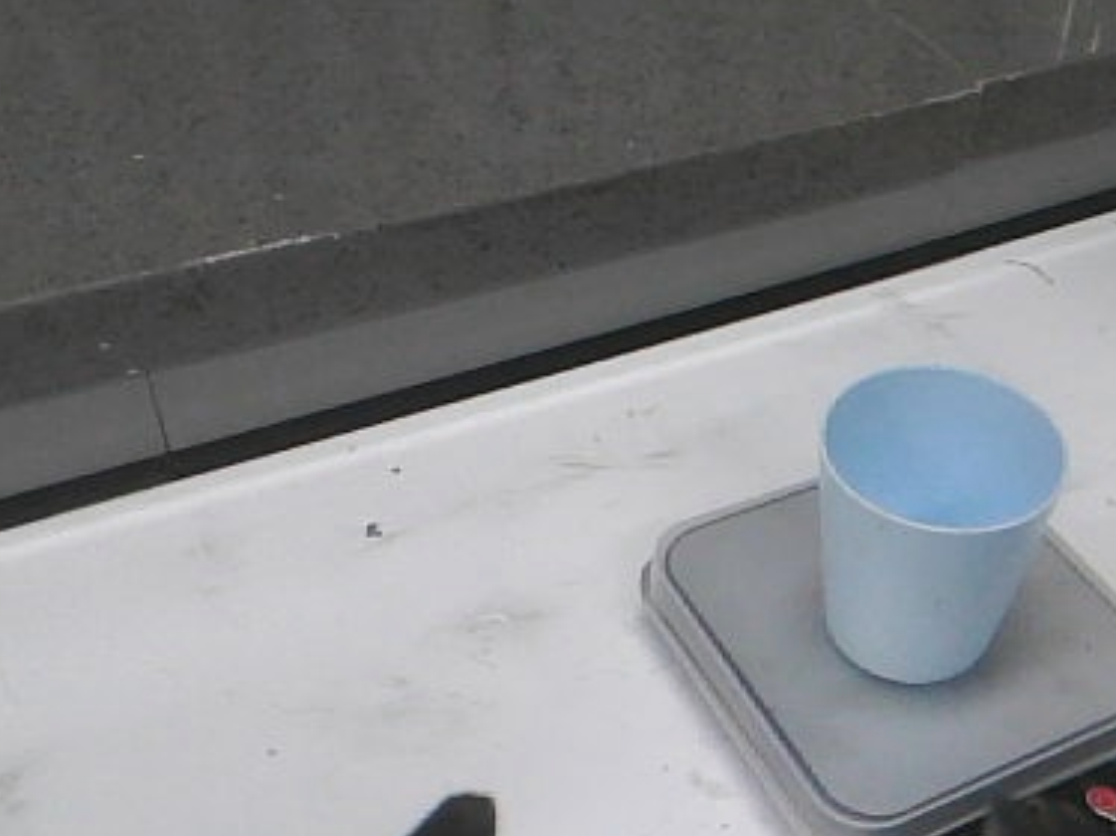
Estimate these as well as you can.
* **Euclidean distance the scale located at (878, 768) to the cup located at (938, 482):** 9.7 cm
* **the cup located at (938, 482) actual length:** 9.8 cm
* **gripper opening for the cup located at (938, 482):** 6.6 cm
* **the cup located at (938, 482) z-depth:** 48.2 cm
